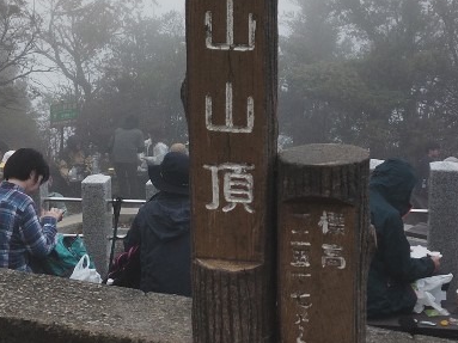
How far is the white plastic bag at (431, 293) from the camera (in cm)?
541.8
